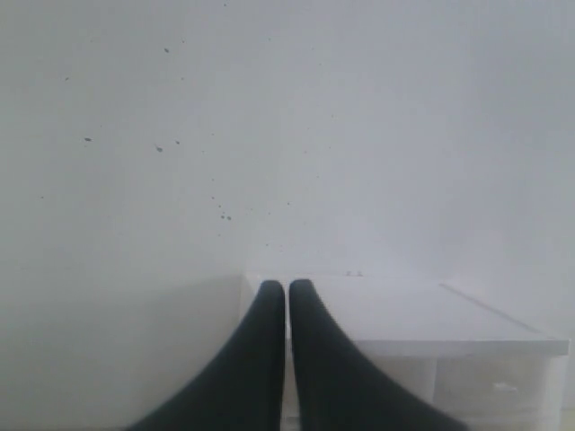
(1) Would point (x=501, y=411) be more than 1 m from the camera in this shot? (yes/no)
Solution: No.
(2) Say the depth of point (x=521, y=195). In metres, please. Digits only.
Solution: 0.683
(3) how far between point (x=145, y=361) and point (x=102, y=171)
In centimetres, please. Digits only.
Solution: 27.2
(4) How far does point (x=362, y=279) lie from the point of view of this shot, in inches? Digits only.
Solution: 26.2
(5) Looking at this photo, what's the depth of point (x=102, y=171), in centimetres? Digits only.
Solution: 57.8
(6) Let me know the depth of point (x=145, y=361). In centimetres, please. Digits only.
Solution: 62.5
